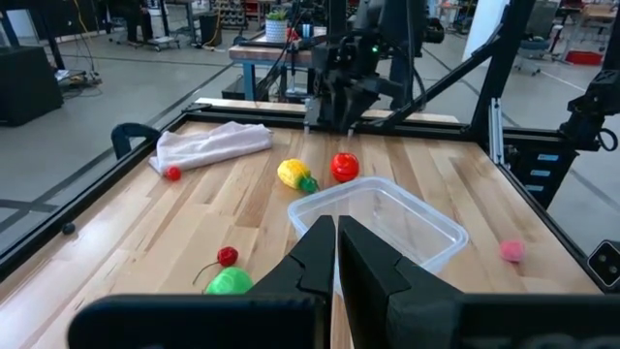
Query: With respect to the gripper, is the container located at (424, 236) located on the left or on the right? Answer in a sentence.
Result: With respect to the fingers, the container located at (424, 236) is located on the right.
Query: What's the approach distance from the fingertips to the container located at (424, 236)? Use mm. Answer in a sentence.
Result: Looking down the gripper's axis, the fingertips are behind the container located at (424, 236) by 274 mm.
